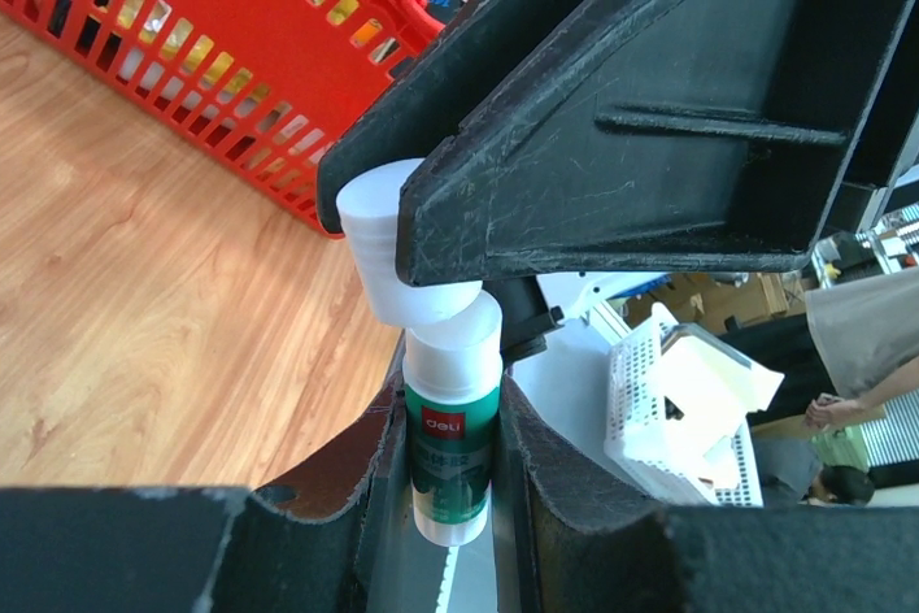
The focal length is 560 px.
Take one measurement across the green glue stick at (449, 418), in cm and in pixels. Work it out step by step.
Physical span ≈ 1.7 cm
Edge pixels: (408, 418), (495, 418)
Apparent span = 495 - 408 = 87 px
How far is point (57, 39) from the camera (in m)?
0.388
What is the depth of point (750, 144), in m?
0.103
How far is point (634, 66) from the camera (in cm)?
8.2
